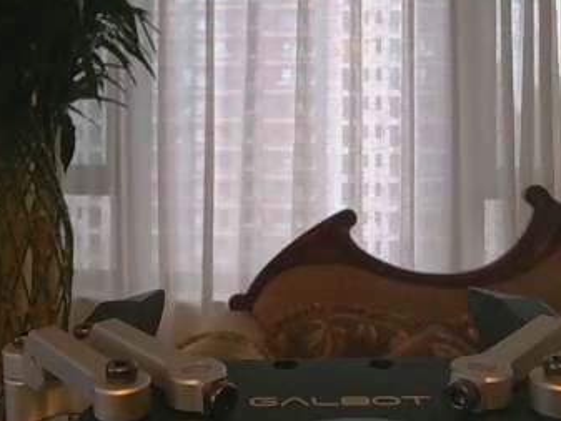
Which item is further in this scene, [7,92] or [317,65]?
[317,65]

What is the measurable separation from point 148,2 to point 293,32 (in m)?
0.591

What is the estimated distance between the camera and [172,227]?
259.9cm

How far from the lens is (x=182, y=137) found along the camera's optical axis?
8.431ft

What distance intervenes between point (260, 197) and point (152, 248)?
47.7 centimetres

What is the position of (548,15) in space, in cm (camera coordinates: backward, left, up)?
(-242.6, -102.0, 74.1)

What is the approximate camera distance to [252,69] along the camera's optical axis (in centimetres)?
252.3

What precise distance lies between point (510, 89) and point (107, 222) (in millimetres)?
1654

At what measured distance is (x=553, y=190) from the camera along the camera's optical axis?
8.129 feet

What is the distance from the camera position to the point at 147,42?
252.2 centimetres

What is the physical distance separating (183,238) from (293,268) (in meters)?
0.771

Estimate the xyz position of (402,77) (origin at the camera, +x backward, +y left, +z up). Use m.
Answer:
(-2.480, -0.465, 0.512)

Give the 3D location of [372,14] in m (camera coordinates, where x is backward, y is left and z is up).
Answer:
(-2.471, -0.352, 0.758)

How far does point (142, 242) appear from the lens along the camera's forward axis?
261.9 centimetres

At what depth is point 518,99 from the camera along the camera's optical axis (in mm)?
2461

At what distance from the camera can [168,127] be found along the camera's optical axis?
2.572 m

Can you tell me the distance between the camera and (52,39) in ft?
5.844

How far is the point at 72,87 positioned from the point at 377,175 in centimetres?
118.1

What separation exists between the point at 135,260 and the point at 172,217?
0.749 feet

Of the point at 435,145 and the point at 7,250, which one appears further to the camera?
the point at 435,145

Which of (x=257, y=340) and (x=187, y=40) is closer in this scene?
(x=257, y=340)
